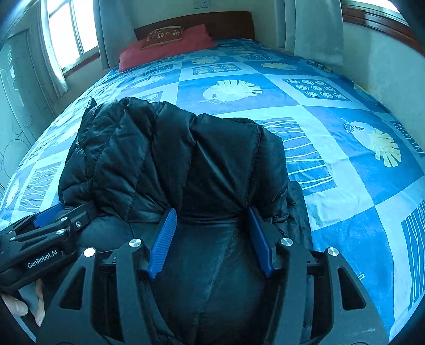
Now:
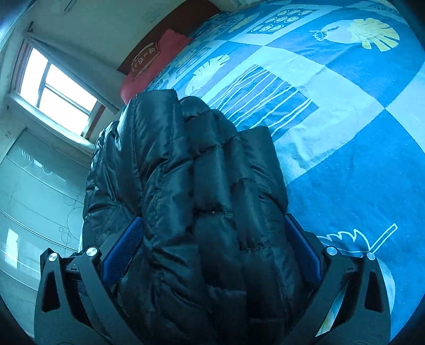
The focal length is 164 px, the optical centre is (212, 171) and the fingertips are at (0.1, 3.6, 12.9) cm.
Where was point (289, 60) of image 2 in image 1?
[323, 135]
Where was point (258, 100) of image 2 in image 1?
[291, 154]
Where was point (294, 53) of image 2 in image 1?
[328, 132]
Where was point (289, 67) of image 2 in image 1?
[323, 141]
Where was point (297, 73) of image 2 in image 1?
[327, 151]
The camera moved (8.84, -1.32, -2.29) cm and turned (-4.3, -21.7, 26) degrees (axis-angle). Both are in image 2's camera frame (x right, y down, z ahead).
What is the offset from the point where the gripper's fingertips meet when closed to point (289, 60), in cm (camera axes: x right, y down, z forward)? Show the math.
In image 1: (323, 135)
Lens distortion: too large to triangulate
Depth by eye: about 15.0 cm
Right of the camera: about 9.5 cm
Down from the camera: about -13.6 cm
From the fingertips = (right, down, depth) - fingertips = (9.5, -13.6, 15.0) - (0.1, 3.6, 12.9) = (9.4, -17.2, 2.1) cm
Between the fingers? no
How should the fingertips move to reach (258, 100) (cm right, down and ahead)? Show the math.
In image 1: (291, 154)
Lens distortion: small
Without the rotation = (291, 154) rotated by (4.3, 21.7, -26) degrees = (364, 73)
Shift in x = 364 - 258 = 106 px
Pixels from centre = 364 - 212 = 152 px
Depth = (focal length * move right - pixels from centre * move ahead) / shift = (164 * 8.84 - 152 * (-2.29)) / 106 = (1449.76 - (-348.08)) / 106 = 1797.84 / 106 = 17.0 cm
Right of the camera: about 5.2 cm
Down from the camera: about -8.1 cm
From the fingertips = (right, down, depth) - fingertips = (5.2, -8.1, 17.0) - (0.1, 3.6, 12.9) = (5.1, -11.7, 4.1) cm
Between the fingers? no
